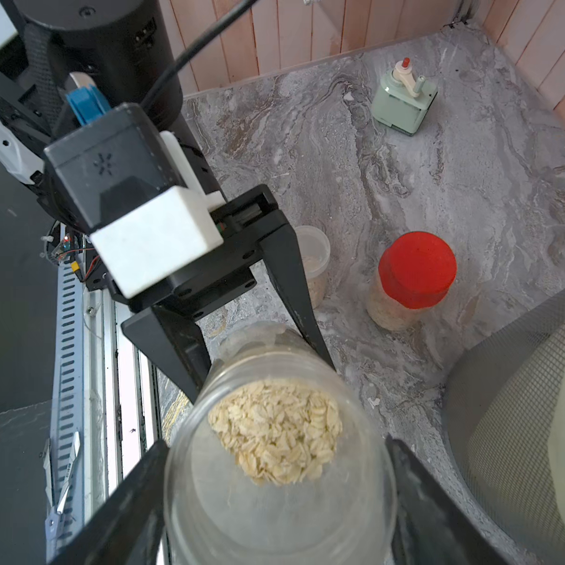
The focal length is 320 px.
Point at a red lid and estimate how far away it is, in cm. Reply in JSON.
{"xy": [417, 267], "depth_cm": 30.7}
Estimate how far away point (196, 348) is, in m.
0.18
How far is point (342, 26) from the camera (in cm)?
64.3
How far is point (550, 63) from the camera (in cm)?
53.0
